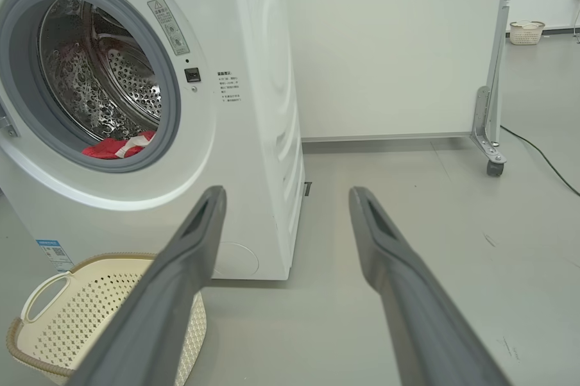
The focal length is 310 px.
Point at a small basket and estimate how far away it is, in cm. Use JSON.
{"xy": [51, 338], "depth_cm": 54.7}
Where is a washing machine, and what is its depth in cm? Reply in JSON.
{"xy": [25, 47], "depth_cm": 52.2}
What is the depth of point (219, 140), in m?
0.496
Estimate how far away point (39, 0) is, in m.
0.453
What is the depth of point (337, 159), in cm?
115.2
